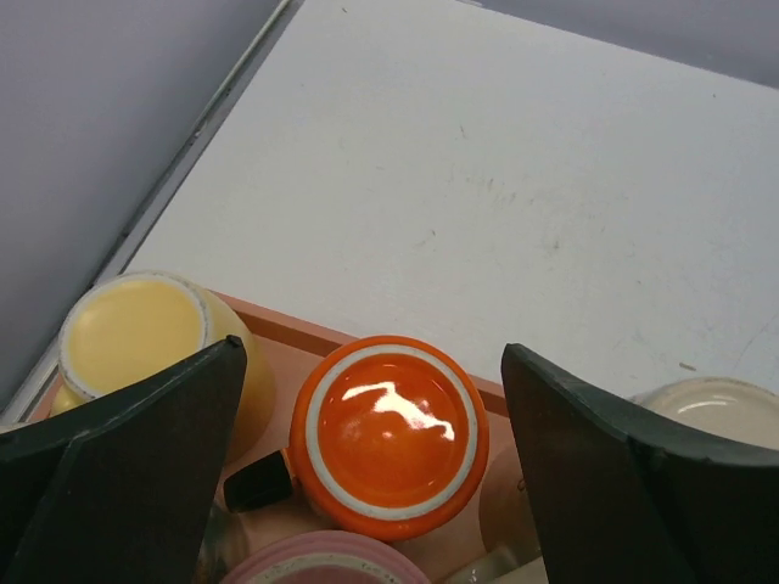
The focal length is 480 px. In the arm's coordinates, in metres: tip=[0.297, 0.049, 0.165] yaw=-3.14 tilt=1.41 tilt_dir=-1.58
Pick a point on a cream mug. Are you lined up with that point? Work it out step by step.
Cream mug: at (719, 408)
Going straight down, the gripper lands at: (360, 405)
Error right in the image ≈ 0.111 m
Error up in the image ≈ -0.013 m
Image right, in the arm's axes = (cos(yaw), sin(yaw)) = (cos(-3.14), sin(-3.14)) = (-1.000, -0.002)
Image up, in the arm's axes = (-sin(yaw), cos(yaw)) = (0.002, -1.000)
Move = error right · image right + error up · image up = 0.111 · (-1.000, -0.002) + (-0.013) · (0.002, -1.000) = (-0.111, 0.013) m
New position = tip + move = (0.297, 0.049) + (-0.111, 0.013) = (0.186, 0.062) m
Distance to move = √((-0.111)² + 0.013²) = 0.112 m
Lined up (within 0.02 m)? 0.112 ≥ 0.02, so no
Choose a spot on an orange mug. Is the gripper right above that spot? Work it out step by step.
Orange mug: at (390, 432)
Going straight down, the gripper lands at: (360, 405)
Error right in the image ≈ 0.012 m
Error up in the image ≈ -0.010 m
Image right, in the arm's axes = (cos(yaw), sin(yaw)) = (cos(-3.14), sin(-3.14)) = (-1.000, -0.002)
Image up, in the arm's axes = (-sin(yaw), cos(yaw)) = (0.002, -1.000)
Move = error right · image right + error up · image up = 0.012 · (-1.000, -0.002) + (-0.010) · (0.002, -1.000) = (-0.012, 0.010) m
New position = tip + move = (0.297, 0.049) + (-0.012, 0.010) = (0.285, 0.059) m
Distance to move = √((-0.012)² + 0.010²) = 0.016 m
Lined up (within 0.02 m)? 0.016 < 0.02, so yes
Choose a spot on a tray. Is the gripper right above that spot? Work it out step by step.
Tray: at (286, 326)
Going straight down, the gripper lands at: (360, 405)
Error right in the image ≈ -0.043 m
Error up in the image ≈ 0.066 m
Image right, in the arm's axes = (cos(yaw), sin(yaw)) = (cos(-3.14), sin(-3.14)) = (-1.000, -0.002)
Image up, in the arm's axes = (-sin(yaw), cos(yaw)) = (0.002, -1.000)
Move = error right · image right + error up · image up = -0.043 · (-1.000, -0.002) + 0.066 · (0.002, -1.000) = (0.043, -0.066) m
New position = tip + move = (0.297, 0.049) + (0.043, -0.066) = (0.340, -0.017) m
Distance to move = √(0.043² + (-0.066)²) = 0.079 m
Lined up (within 0.02 m)? 0.079 ≥ 0.02, so no
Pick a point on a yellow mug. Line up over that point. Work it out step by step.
Yellow mug: at (134, 329)
Going straight down, the gripper lands at: (360, 405)
Error right in the image ≈ -0.088 m
Error up in the image ≈ 0.017 m
Image right, in the arm's axes = (cos(yaw), sin(yaw)) = (cos(-3.14), sin(-3.14)) = (-1.000, -0.002)
Image up, in the arm's axes = (-sin(yaw), cos(yaw)) = (0.002, -1.000)
Move = error right · image right + error up · image up = -0.088 · (-1.000, -0.002) + 0.017 · (0.002, -1.000) = (0.088, -0.017) m
New position = tip + move = (0.297, 0.049) + (0.088, -0.017) = (0.385, 0.032) m
Distance to move = √(0.088² + (-0.017)²) = 0.090 m
Already lined up (within 0.02 m)? 0.090 ≥ 0.02, so no
